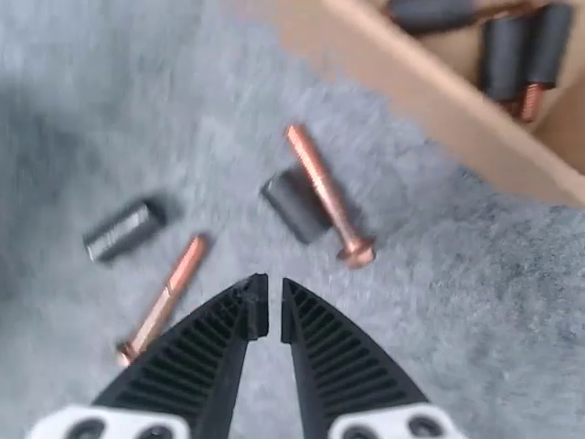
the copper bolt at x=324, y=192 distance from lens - 19.3 cm
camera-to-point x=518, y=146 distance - 13.5 cm
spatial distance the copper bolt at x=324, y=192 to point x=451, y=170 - 6.6 cm
